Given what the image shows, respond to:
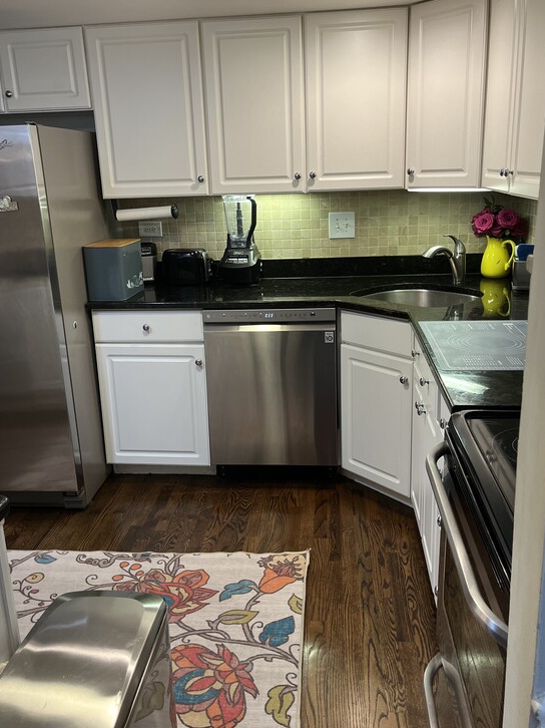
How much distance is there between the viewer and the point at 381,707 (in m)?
1.88

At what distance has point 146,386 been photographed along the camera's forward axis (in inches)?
123

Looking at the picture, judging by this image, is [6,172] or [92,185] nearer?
[6,172]

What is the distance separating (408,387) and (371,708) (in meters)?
1.19

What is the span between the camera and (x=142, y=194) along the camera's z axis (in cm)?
311

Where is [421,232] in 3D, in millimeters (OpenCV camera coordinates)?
(760, -674, 3337)

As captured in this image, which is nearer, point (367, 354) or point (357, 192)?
point (367, 354)

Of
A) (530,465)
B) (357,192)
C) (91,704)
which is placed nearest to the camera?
(530,465)

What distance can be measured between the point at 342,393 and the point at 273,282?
745 millimetres

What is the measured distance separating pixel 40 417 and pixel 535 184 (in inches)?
86.6

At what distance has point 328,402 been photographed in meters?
3.02

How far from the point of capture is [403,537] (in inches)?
106

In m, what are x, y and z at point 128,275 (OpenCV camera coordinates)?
(-0.68, -0.42, 3.07)

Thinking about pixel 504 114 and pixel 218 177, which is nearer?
pixel 504 114

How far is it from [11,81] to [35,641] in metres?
2.58

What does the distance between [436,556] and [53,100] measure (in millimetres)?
2536

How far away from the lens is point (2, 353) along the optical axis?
2.83 m

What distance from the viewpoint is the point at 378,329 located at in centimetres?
273

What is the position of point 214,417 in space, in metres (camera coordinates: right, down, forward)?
(-0.27, 0.25, 3.10)

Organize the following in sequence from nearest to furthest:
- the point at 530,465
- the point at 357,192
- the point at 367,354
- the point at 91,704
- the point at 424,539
1. the point at 530,465
2. the point at 91,704
3. the point at 424,539
4. the point at 367,354
5. the point at 357,192

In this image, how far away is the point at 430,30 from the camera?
275 cm

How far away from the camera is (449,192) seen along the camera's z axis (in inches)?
124

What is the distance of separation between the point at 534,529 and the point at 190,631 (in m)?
1.74
